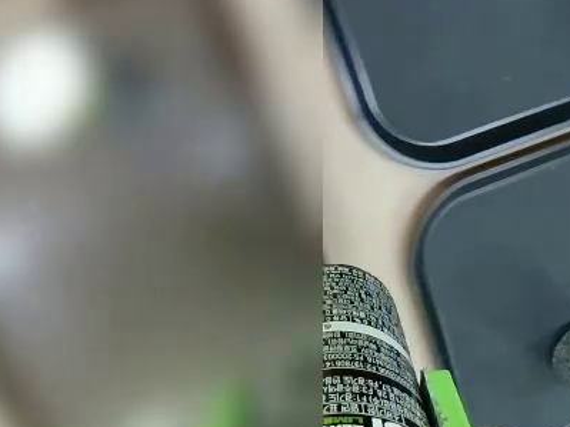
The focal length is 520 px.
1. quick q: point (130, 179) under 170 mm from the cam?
No
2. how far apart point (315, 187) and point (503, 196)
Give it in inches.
5.2
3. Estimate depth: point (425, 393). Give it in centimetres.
13.0
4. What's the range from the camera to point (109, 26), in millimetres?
309
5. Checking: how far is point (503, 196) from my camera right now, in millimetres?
336
